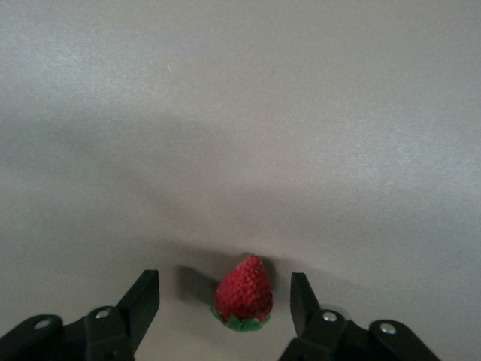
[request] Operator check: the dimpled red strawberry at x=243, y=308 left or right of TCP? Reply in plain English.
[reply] Right.
